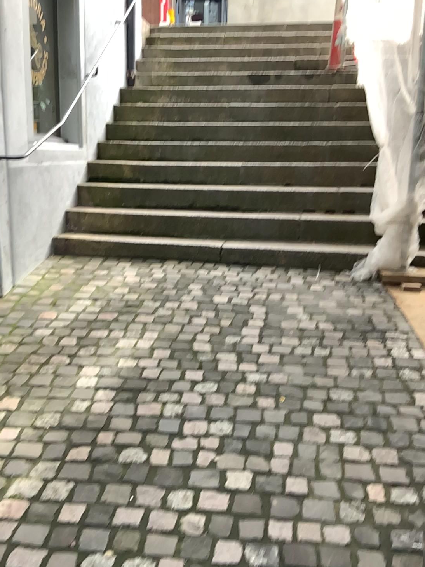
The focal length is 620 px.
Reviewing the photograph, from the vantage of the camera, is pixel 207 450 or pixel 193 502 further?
pixel 207 450

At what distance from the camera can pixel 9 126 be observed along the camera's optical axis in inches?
147

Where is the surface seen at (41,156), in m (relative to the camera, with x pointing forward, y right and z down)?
(4.15, -1.14, -0.85)

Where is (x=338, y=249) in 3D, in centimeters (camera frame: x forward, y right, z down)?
(429, 87, -23)

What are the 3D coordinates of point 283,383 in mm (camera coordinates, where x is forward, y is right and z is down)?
(2723, 311, 439)

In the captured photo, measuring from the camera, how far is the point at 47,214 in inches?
171

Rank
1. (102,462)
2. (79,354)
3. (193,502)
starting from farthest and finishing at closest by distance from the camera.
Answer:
(79,354)
(102,462)
(193,502)

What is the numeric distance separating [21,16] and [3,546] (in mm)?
3117

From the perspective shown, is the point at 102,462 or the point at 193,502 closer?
the point at 193,502

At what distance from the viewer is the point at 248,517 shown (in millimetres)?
1941

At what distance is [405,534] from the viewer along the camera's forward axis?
1867mm

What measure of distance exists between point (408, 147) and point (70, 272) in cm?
261

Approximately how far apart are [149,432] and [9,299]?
164 centimetres

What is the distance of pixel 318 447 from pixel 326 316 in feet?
3.98

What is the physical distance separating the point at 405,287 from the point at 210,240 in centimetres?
147

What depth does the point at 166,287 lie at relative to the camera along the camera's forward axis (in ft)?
12.6

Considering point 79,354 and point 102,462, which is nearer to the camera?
point 102,462

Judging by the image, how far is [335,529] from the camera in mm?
1892

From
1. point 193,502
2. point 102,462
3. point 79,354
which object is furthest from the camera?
point 79,354

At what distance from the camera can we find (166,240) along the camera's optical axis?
457 centimetres

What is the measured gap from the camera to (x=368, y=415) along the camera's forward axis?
2480 mm

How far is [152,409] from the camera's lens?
253cm

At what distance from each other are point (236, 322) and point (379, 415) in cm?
107
